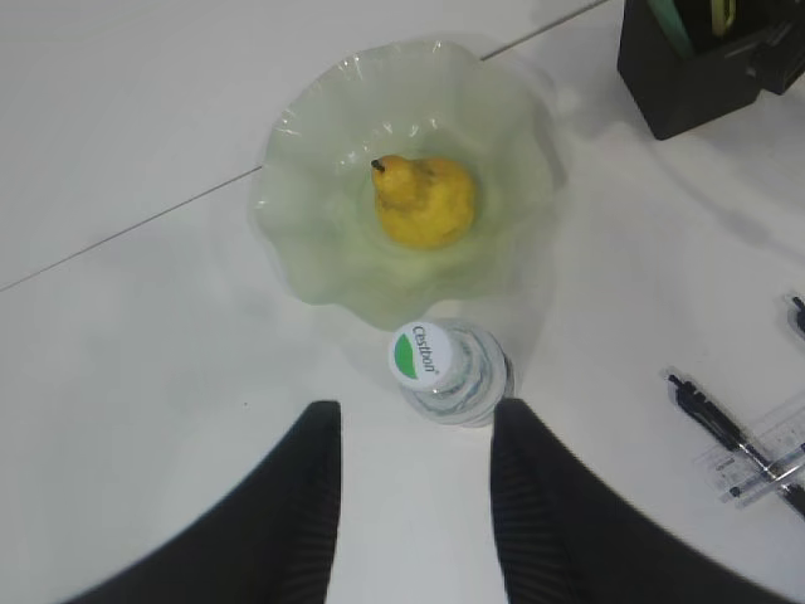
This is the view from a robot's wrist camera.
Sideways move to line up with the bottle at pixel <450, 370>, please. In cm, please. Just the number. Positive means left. -1.8
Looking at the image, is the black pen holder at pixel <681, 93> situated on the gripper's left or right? right
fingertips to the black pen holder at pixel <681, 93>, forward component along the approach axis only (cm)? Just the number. 30.7
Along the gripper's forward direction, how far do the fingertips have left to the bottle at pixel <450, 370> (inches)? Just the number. 5.5
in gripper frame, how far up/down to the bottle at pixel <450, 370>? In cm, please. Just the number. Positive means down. 6.2
